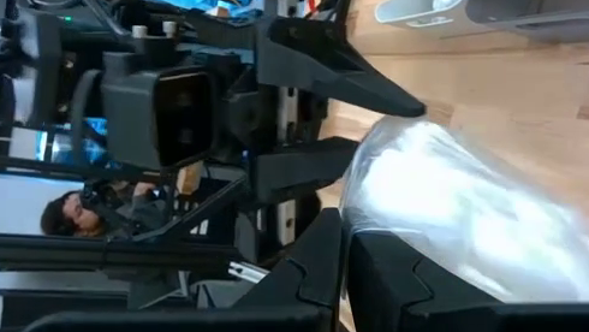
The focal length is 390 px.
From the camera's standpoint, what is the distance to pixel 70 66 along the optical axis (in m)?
0.198

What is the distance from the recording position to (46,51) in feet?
0.622

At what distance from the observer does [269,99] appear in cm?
20.8

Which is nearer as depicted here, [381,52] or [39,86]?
[39,86]

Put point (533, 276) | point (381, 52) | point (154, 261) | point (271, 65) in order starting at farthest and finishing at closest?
point (154, 261) > point (381, 52) > point (271, 65) > point (533, 276)

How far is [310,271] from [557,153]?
325 mm

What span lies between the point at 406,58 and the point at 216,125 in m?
0.367

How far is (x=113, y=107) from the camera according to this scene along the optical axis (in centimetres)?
17.8

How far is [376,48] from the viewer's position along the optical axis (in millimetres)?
561

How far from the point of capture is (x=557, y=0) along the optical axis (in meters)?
0.328

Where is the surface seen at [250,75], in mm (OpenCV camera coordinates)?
(-22, -47, 204)

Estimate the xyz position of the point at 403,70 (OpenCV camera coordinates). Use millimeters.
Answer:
(141, -124, 502)

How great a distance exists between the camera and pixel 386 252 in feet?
0.259

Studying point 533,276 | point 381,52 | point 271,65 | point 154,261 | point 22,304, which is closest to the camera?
point 533,276

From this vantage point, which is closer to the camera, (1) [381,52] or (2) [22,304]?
(1) [381,52]

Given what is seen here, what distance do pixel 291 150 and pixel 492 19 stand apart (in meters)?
0.216

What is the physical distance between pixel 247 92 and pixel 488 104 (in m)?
0.280

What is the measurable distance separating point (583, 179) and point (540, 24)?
0.123 m

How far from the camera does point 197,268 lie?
65.0 cm

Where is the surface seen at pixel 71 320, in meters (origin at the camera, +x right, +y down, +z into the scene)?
(-0.020, 0.014, 0.036)

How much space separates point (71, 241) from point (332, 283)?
0.636m

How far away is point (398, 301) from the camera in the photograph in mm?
62

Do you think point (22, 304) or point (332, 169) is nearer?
point (332, 169)
